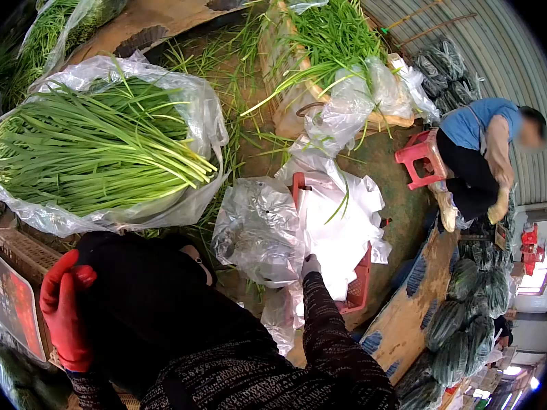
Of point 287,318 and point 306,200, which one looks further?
point 306,200

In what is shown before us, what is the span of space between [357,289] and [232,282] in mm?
474

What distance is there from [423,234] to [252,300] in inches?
43.06

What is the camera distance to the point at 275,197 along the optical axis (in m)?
0.634

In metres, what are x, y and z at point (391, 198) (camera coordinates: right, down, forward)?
(0.612, -0.034, 0.960)

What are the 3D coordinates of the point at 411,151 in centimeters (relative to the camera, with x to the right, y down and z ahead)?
(72.4, -28.4, 90.0)

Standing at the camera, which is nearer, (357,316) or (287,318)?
(287,318)

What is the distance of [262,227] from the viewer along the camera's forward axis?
621 millimetres

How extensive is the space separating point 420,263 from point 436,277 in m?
0.251

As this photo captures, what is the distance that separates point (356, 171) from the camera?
2.916 feet

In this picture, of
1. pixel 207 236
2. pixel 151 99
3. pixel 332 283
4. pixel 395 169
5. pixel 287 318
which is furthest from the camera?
pixel 395 169

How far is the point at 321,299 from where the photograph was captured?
43.4cm

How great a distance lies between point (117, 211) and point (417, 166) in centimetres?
143.5

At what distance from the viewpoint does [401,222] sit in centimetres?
97.6

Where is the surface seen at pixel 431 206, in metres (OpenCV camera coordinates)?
(1.067, 0.005, 1.114)

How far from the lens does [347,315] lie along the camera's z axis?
2.596 feet

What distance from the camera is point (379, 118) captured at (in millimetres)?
501

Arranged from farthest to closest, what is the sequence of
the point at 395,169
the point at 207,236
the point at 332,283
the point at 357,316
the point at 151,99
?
1. the point at 395,169
2. the point at 357,316
3. the point at 332,283
4. the point at 207,236
5. the point at 151,99

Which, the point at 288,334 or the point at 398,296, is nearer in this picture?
the point at 288,334

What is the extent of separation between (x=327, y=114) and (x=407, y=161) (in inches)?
30.80

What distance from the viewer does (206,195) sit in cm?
39.1

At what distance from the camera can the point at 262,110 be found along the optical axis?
2.474 ft

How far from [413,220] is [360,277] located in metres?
0.599
